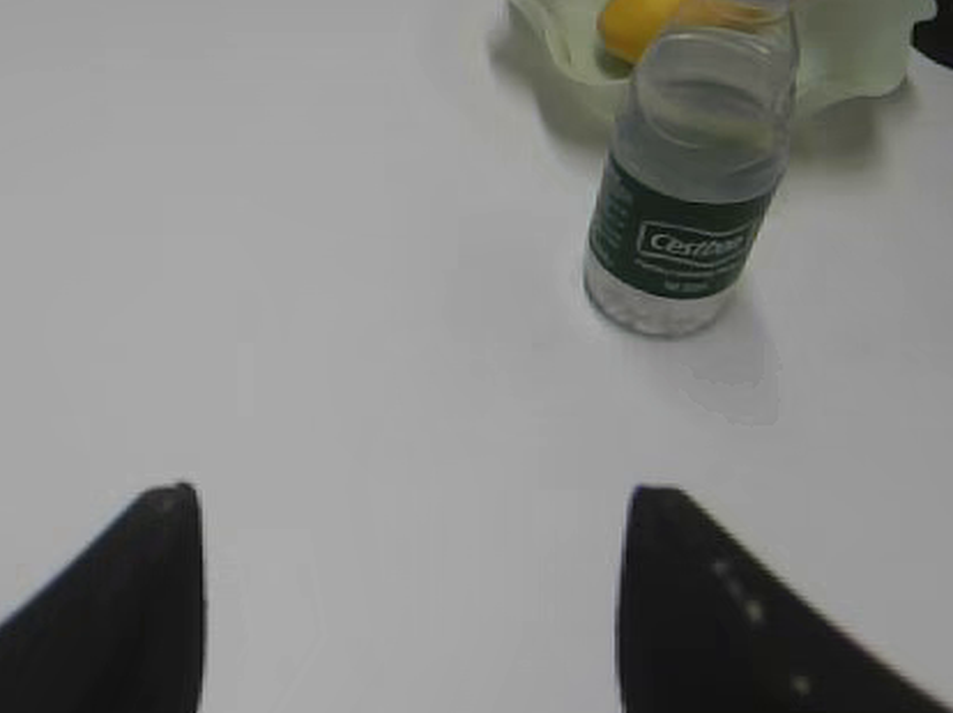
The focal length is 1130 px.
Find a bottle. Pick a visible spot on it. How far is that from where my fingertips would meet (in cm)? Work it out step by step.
Where the fingertips would meet: pixel (410, 600), depth ≈ 12.0 cm
Bottle: pixel (698, 150), depth ≈ 38.8 cm
Ahead = object depth - fingertip depth = 38.8 - 12.0 = 26.8 cm
Right of the fingertips ≈ 10.5 cm
Down from the fingertips ≈ -7.5 cm
Total distance = sqrt(ahead^2 + right^2 + down^2) = sqrt(26.8^2 + 10.5^2 + (-7.5)^2) = 29.7 cm
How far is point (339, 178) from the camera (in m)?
0.510
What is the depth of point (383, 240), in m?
0.485
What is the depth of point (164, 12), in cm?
59.2
